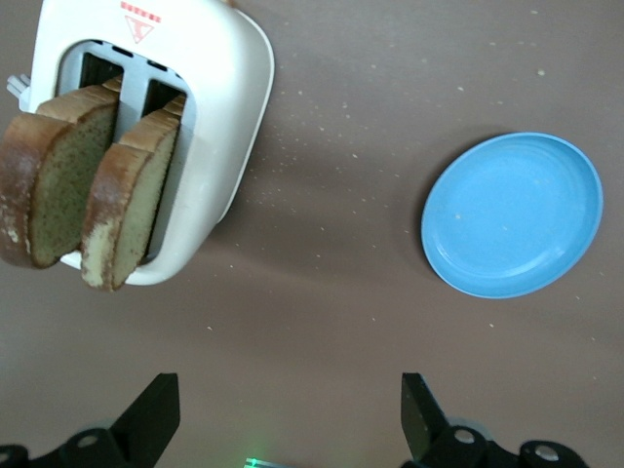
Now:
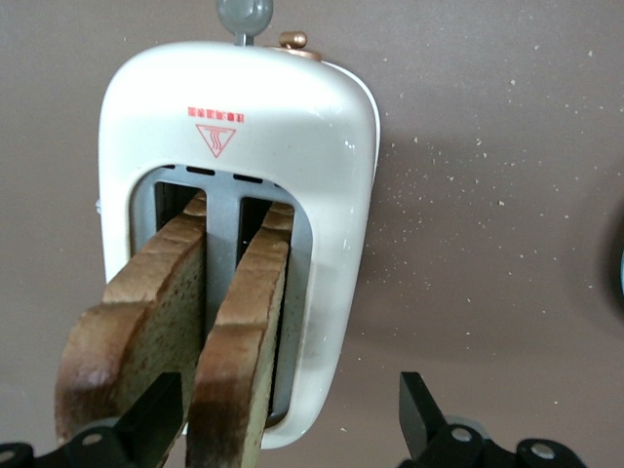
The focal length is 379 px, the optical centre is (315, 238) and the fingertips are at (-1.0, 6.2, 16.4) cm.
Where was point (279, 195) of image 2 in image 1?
[178, 83]
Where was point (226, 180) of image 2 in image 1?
[141, 64]
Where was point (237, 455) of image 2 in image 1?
[120, 216]
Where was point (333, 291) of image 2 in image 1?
[206, 161]
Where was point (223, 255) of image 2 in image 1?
[130, 120]
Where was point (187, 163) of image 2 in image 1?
[113, 42]
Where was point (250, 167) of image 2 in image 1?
[160, 57]
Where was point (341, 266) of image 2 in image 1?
[215, 147]
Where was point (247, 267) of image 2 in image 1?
[146, 122]
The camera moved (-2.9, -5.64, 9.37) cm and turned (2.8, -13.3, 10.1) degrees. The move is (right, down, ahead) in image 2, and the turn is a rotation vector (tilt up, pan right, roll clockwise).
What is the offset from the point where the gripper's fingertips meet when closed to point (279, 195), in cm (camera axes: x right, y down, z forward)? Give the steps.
Match in image 1: (178, 83)
Lens distortion: small
With the camera's turn undone = (178, 83) rotated by (-2.8, 13.3, -10.1) degrees = (251, 130)
Disparity in y = 130 − 195 = -65 px
Pixels from centre = 130 − 238 = -108 px
Depth = (focal length × move down − pixels from centre × move ahead) / disparity = (379 × (-5.64) − (-108) × 9.37) / (-65) = (-2137.56 − (-1011.96)) / (-65) = -1125.6 / (-65) = 17.3 cm
Right of the camera = (x − centre x) × depth / focal length = (279 − 315) × 17.3 / 379 = -1.6 cm
Down from the camera = (y − centre y) × depth / focal length = (195 − 238) × 17.3 / 379 = -2.0 cm
From the fingertips = (right, down, depth) − fingertips = (-1.6, -2.0, 17.3) − (-1.0, 6.2, 16.4) = (-0.6, -8.2, 0.9) cm
Between the fingers? no
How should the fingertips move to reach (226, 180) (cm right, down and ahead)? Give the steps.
Match in image 1: (141, 64)
Lens distortion: small
With the camera's turn undone = (141, 64) rotated by (-2.8, 13.3, -10.1) degrees = (218, 121)
Disparity in y = 121 − 180 = -59 px
Pixels from centre = 121 − 238 = -117 px
Depth = (focal length × move down − pixels from centre × move ahead) / disparity = (379 × (-5.64) − (-117) × 9.37) / (-59) = (-2137.56 − (-1096.29)) / (-59) = -1041.27 / (-59) = 17.6 cm
Right of the camera = (x − centre x) × depth / focal length = (226 − 315) × 17.6 / 379 = -4.1 cm
Down from the camera = (y − centre y) × depth / focal length = (180 − 238) × 17.6 / 379 = -2.7 cm
From the fingertips = (right, down, depth) − fingertips = (-4.1, -2.7, 17.6) − (-1.0, 6.2, 16.4) = (-3.1, -8.9, 1.2) cm
Between the fingers? no
